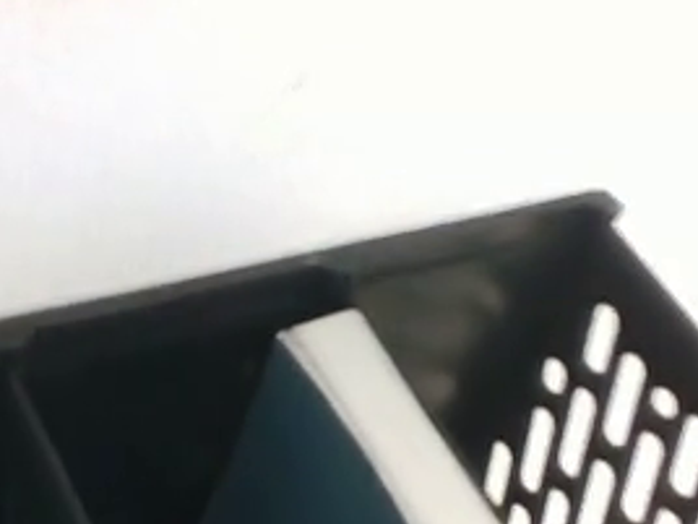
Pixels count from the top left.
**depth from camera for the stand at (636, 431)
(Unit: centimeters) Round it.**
Estimated at 39 cm.

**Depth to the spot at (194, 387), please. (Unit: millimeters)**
Estimated at 332 mm.

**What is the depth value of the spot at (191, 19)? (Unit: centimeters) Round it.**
I'd estimate 27 cm.

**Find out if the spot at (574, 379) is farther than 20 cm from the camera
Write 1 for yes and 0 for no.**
1

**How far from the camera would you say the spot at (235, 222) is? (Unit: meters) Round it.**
The spot at (235, 222) sits about 0.31 m away.

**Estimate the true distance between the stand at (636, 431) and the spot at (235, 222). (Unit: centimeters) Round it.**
About 13 cm, straight-line.

